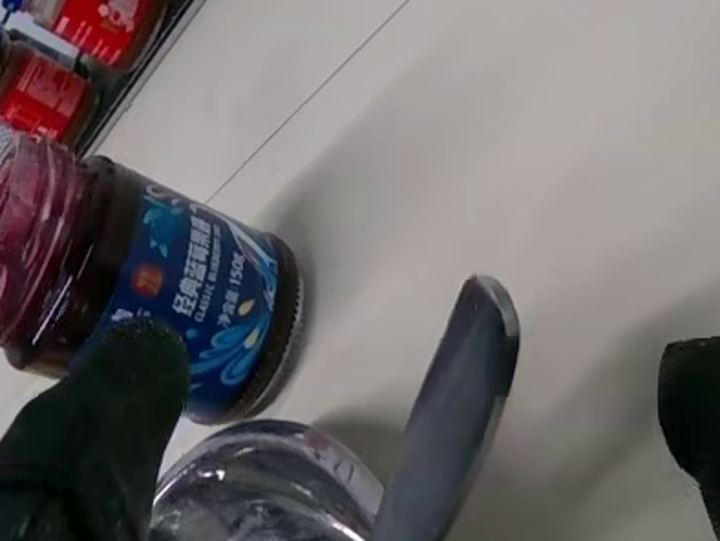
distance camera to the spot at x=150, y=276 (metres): 0.175
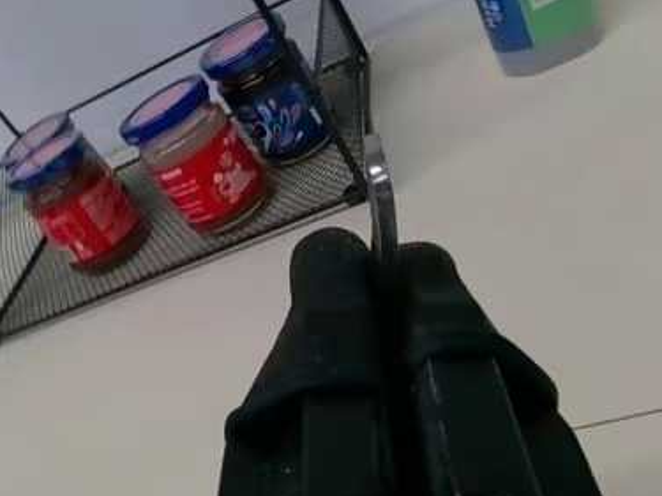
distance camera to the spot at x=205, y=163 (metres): 0.391
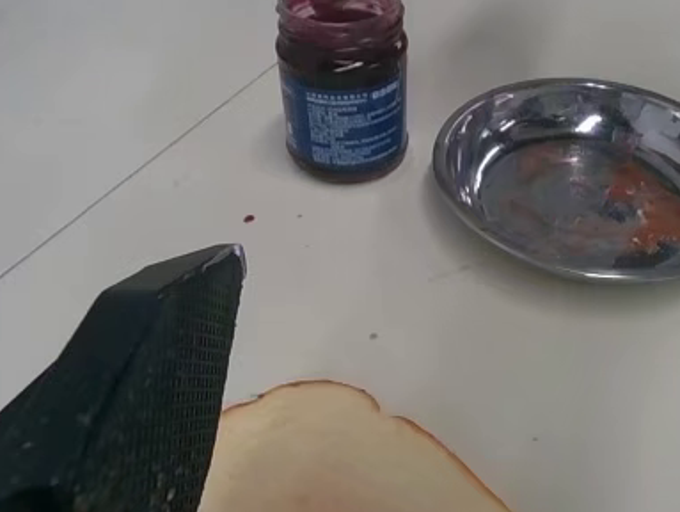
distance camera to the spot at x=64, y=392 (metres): 0.067
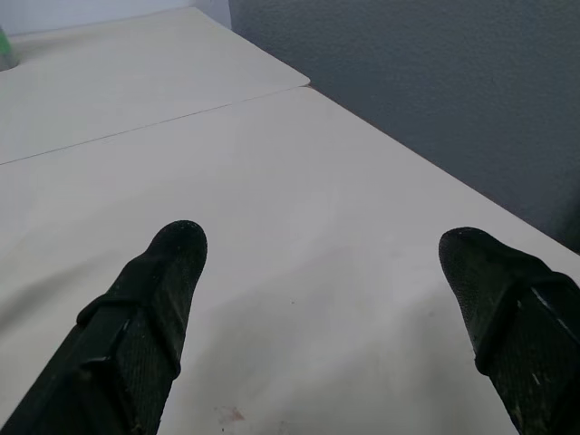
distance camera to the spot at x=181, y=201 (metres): 0.215
